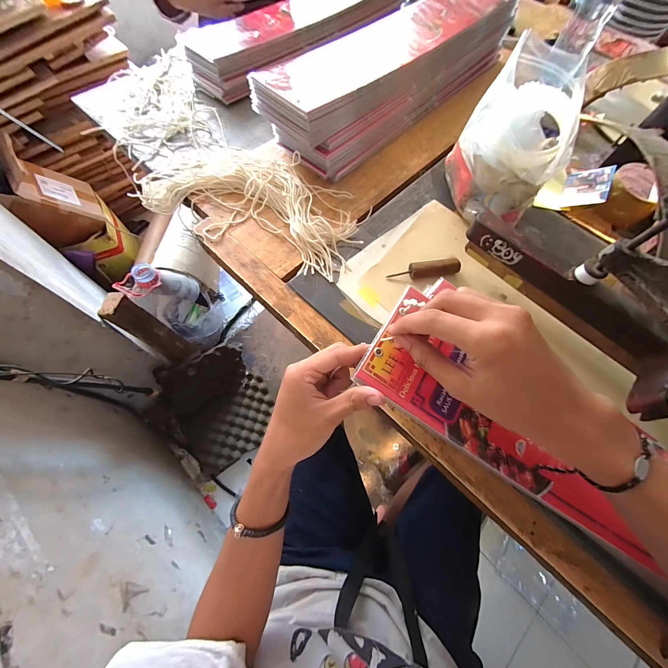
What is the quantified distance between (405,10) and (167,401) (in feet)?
3.987

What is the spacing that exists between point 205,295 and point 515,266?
3.409ft

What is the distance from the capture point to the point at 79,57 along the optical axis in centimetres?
100.1

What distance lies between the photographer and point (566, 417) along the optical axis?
0.186 metres

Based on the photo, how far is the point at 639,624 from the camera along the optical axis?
0.263 metres

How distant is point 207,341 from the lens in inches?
45.07

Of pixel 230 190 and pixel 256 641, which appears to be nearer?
pixel 256 641

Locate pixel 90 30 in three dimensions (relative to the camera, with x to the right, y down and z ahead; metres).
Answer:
(-0.813, -1.013, 0.963)

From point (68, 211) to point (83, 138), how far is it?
1.156 feet

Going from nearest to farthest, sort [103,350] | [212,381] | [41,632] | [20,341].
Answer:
1. [41,632]
2. [20,341]
3. [103,350]
4. [212,381]

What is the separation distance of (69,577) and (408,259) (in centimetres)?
68.9

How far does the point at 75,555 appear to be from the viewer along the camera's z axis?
1.531ft

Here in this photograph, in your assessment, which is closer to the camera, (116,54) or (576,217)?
(576,217)

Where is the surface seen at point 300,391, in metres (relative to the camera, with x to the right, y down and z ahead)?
(-0.028, 0.049, 0.248)

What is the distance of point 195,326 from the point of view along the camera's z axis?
1055mm

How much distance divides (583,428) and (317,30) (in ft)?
2.677

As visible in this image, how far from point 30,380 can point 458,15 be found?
970 mm

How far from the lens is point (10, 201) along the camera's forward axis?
81.9 centimetres

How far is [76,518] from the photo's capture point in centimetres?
51.8

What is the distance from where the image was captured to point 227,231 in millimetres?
406

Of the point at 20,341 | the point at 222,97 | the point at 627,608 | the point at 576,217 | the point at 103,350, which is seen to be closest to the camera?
the point at 627,608

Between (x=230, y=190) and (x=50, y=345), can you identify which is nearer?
(x=230, y=190)

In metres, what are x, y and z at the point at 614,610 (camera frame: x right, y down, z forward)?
(0.258, 0.254, 0.265)
